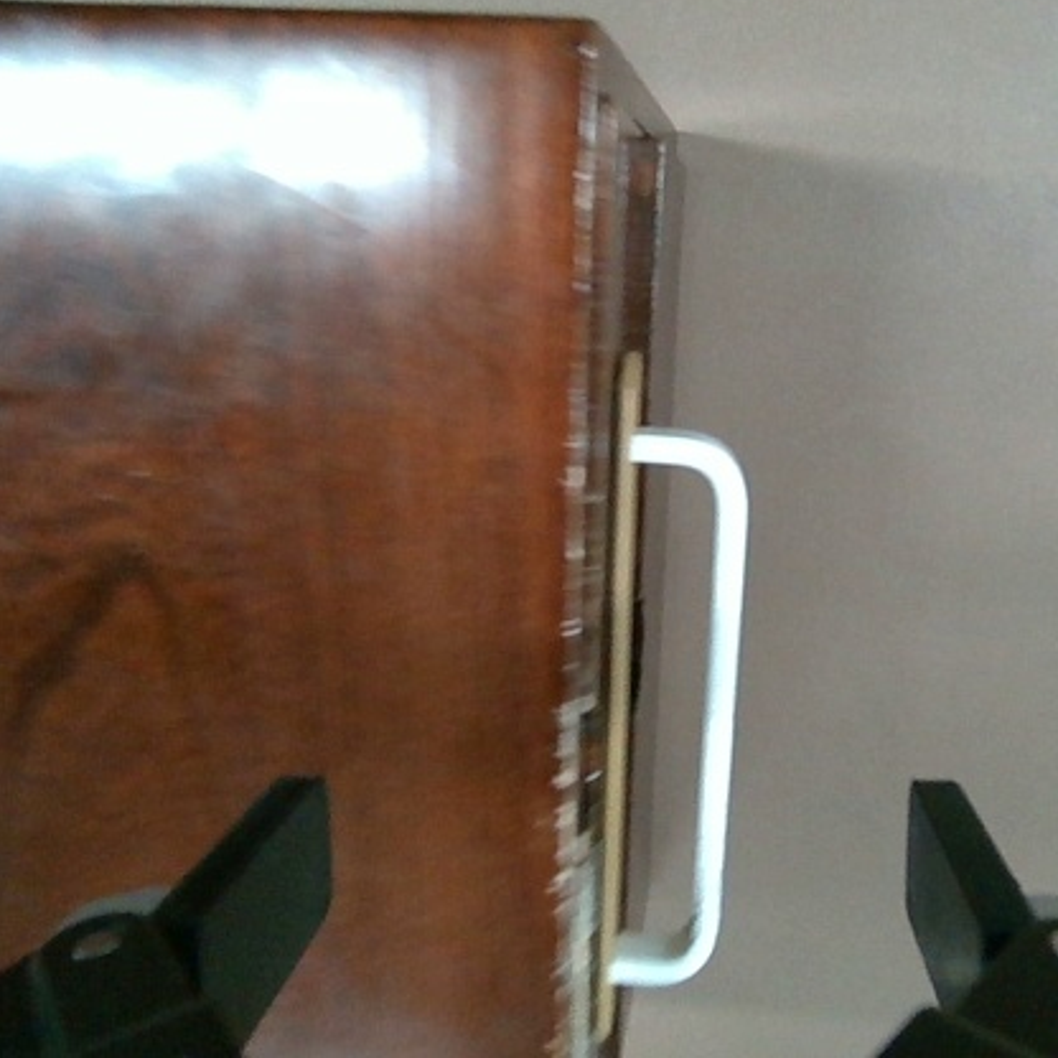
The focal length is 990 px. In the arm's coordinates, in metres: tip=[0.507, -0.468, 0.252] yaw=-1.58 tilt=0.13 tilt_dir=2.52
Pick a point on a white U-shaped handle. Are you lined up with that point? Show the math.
White U-shaped handle: at (718, 703)
Going straight down, the gripper lands at: (699, 489)
Error right in the picture ~ 0.012 m
Error up in the picture ~ -0.031 m
Picture right, in the arm's axes = (cos(yaw), sin(yaw)) = (cos(-1.58), sin(-1.58)) = (-0.009, -1.000)
Picture up, in the arm's axes = (-sin(yaw), cos(yaw)) = (1.000, -0.009)
Move = error right * picture right + error up * picture up = 0.012 * (-0.009, -1.000) + (-0.031) * (1.000, -0.009) = (-0.031, -0.012) m
New position = tip + move = (0.507, -0.468) + (-0.031, -0.012) = (0.476, -0.480) m
Length of the move = sqrt((-0.031)**2 + (-0.012)**2) = 0.033 m
Lined up (within 0.02 m)? 0.033 >= 0.02, so no
